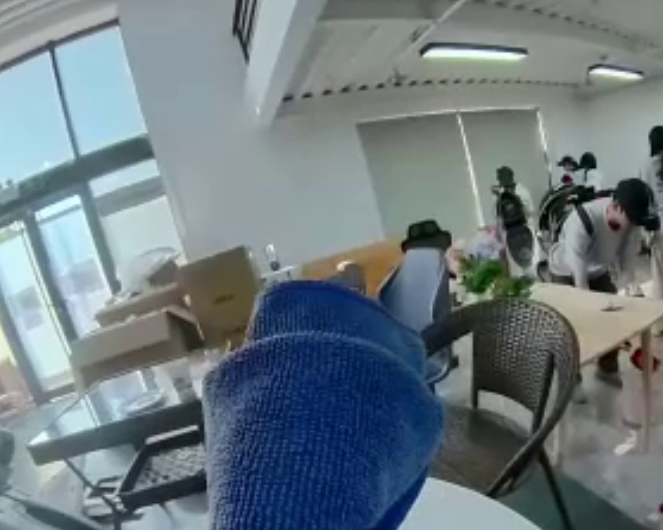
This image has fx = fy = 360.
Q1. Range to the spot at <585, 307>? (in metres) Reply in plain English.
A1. Estimated at 1.41 m.

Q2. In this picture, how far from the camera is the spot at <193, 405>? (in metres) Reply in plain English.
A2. Close to 0.81 m.

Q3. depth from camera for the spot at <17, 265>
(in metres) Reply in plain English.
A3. Maybe 3.54 m.

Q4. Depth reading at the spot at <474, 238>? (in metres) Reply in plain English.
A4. Its depth is about 1.44 m.

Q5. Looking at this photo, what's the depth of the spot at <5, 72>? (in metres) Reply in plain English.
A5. Around 3.48 m.

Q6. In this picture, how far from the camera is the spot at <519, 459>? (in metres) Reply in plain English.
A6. Roughly 0.57 m.

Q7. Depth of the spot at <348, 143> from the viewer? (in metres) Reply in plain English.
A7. Close to 4.56 m.

